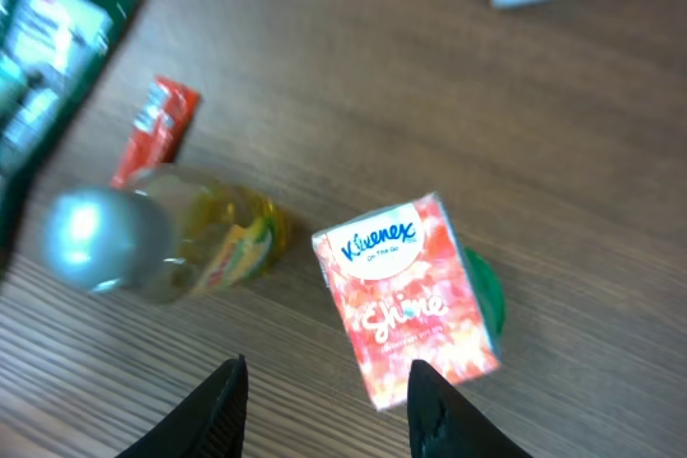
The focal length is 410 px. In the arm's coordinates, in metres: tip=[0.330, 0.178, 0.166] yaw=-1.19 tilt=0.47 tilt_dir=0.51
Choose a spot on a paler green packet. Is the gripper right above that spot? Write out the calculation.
Paler green packet: at (46, 40)
Going straight down, the gripper lands at: (338, 322)
Offset right in the picture ≈ -0.208 m
Offset up in the picture ≈ 0.173 m
Picture right, in the arm's axes = (cos(yaw), sin(yaw)) = (cos(-1.19), sin(-1.19)) = (0.372, -0.928)
Picture up, in the arm's axes = (-sin(yaw), cos(yaw)) = (0.928, 0.372)
Move = offset right × picture right + offset up × picture up = -0.208 × (0.372, -0.928) + 0.173 × (0.928, 0.372) = (0.083, 0.257) m
Goal = tip + move = (0.330, 0.178) + (0.083, 0.257) = (0.413, 0.435) m
Distance to move = √(0.083² + 0.257²) = 0.270 m
Lined up (within 0.02 m)? 0.270 ≥ 0.02, so no
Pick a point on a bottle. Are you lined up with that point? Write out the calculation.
Bottle: at (173, 235)
Going straight down, the gripper lands at: (338, 322)
Offset right in the picture ≈ -0.057 m
Offset up in the picture ≈ 0.033 m
Picture right, in the arm's axes = (cos(yaw), sin(yaw)) = (cos(-1.19), sin(-1.19)) = (0.372, -0.928)
Picture up, in the arm's axes = (-sin(yaw), cos(yaw)) = (0.928, 0.372)
Move = offset right × picture right + offset up × picture up = -0.057 × (0.372, -0.928) + 0.033 × (0.928, 0.372) = (0.009, 0.065) m
Goal = tip + move = (0.330, 0.178) + (0.009, 0.065) = (0.339, 0.243) m
Distance to move = √(0.009² + 0.065²) = 0.066 m
Lined up (within 0.02 m)? 0.066 ≥ 0.02, so no
